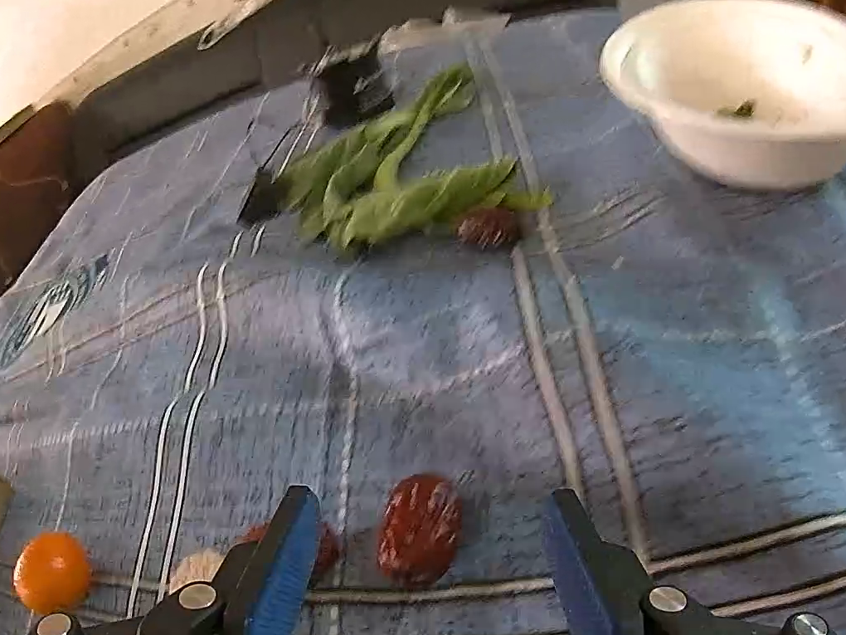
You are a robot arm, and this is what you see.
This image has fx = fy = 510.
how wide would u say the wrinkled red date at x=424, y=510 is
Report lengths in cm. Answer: 2.1 cm
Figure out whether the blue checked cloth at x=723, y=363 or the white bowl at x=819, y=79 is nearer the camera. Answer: the blue checked cloth
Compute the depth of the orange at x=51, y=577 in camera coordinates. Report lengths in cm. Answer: 14.1 cm
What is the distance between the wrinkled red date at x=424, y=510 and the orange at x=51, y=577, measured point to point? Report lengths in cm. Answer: 14.7 cm
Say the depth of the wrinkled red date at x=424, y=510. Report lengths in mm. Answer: 134 mm
